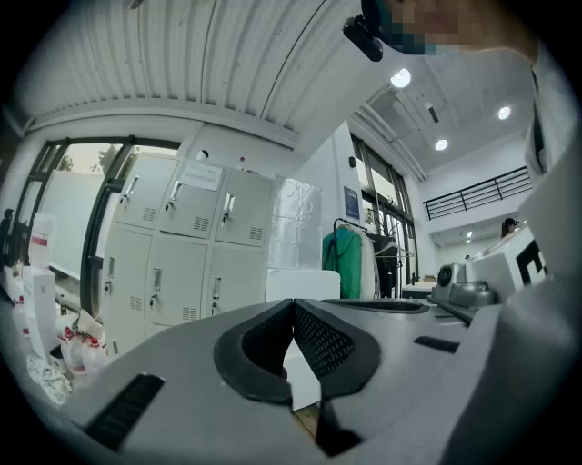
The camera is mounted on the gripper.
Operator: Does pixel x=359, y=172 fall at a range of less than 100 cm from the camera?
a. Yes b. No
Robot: b
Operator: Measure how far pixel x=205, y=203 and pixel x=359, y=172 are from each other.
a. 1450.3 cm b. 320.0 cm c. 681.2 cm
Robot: b
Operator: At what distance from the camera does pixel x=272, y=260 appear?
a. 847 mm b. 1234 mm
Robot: a
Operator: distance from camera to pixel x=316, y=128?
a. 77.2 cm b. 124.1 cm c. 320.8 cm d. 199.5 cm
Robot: b
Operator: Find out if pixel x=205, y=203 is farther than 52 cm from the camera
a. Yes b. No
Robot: a
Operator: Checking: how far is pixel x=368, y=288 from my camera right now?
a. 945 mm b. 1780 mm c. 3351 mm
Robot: a
